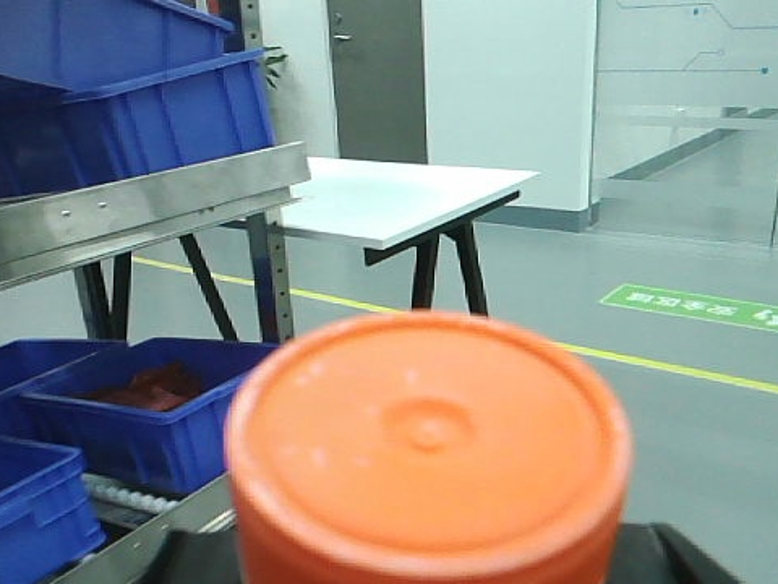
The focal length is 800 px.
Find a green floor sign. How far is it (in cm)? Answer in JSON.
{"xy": [709, 310], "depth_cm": 285.1}
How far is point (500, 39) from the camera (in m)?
3.725
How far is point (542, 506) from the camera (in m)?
0.077
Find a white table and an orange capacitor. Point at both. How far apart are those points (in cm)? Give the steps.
White table: pixel (394, 193), depth ≈ 186.3 cm
Orange capacitor: pixel (433, 489), depth ≈ 7.9 cm
Gap in the image plane ≈ 40.6 cm
Depth gap = 186.3 − 7.9 = 178.4 cm
Total distance = √(gap in the image plane² + depth gap²) = √(40.6² + 178.4²) = 183.0 cm
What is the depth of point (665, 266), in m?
3.312
